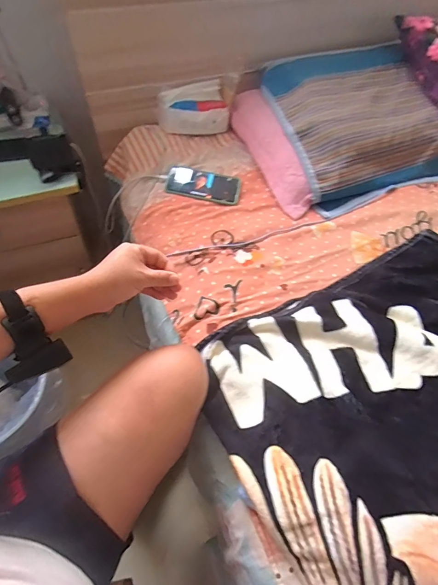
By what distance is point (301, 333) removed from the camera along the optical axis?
55.3cm

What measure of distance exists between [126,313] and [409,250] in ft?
2.67

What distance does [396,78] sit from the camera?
2.846 ft

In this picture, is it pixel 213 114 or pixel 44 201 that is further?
pixel 213 114

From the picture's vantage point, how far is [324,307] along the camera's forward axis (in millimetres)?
573

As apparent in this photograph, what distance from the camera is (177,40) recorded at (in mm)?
854

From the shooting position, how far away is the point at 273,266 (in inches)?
26.93

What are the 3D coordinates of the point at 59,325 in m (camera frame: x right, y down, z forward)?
(-0.197, 0.041, 0.433)

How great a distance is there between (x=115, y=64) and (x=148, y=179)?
0.32 meters

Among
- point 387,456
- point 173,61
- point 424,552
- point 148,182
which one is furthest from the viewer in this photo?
point 173,61

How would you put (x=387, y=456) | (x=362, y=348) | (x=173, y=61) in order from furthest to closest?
(x=173, y=61), (x=362, y=348), (x=387, y=456)

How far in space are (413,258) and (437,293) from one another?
0.08m

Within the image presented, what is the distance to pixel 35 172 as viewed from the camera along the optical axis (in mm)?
716

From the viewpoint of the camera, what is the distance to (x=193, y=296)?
0.64 meters

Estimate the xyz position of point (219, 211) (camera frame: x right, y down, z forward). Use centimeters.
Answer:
(0.0, -17.4, 75.4)

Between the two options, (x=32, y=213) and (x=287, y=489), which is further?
(x=32, y=213)

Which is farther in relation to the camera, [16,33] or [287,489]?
[16,33]

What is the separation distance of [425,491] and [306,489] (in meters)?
0.14

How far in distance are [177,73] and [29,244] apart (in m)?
0.56

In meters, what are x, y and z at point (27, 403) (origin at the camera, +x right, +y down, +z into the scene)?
(-0.367, 0.212, 0.672)

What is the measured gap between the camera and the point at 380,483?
1.401 feet

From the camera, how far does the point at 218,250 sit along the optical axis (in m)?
0.68

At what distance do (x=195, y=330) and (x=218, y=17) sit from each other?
0.76 metres
